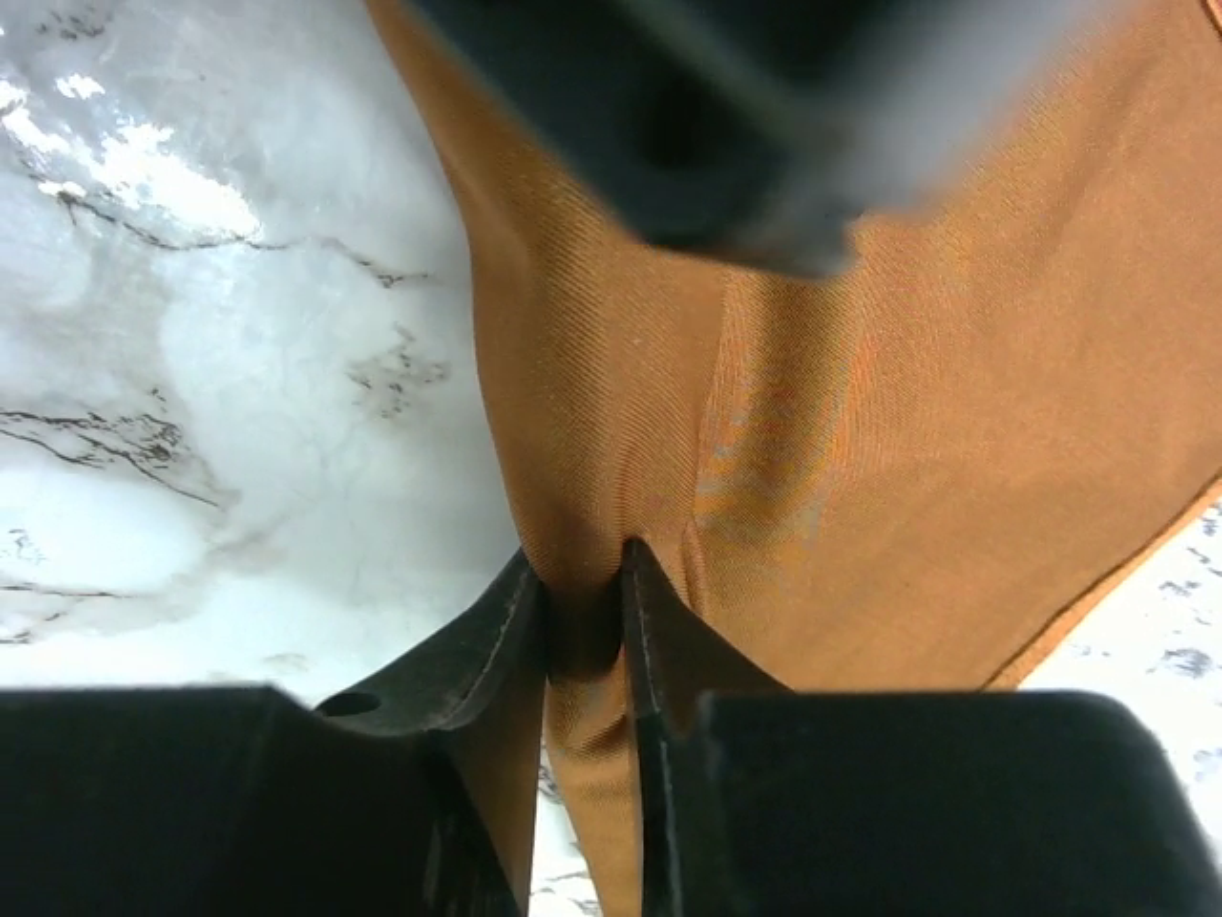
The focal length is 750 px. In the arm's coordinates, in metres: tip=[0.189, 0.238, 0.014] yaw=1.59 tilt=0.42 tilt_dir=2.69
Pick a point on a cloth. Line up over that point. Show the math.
Cloth: at (888, 469)
Going straight down, the gripper lands at: (585, 561)
Error right in the picture ≈ 0.064 m
Error up in the picture ≈ 0.013 m
Picture right, in the arm's axes = (cos(yaw), sin(yaw)) = (cos(1.59), sin(1.59)) = (-0.019, 1.000)
Picture up, in the arm's axes = (-sin(yaw), cos(yaw)) = (-1.000, -0.019)
Move = error right * picture right + error up * picture up = 0.064 * (-0.019, 1.000) + 0.013 * (-1.000, -0.019) = (-0.014, 0.064) m
New position = tip + move = (0.189, 0.238) + (-0.014, 0.064) = (0.175, 0.302) m
Length of the move = sqrt((-0.014)^2 + 0.064^2) = 0.066 m
Lined up already (within 0.02 m)? 0.066 >= 0.02, so no
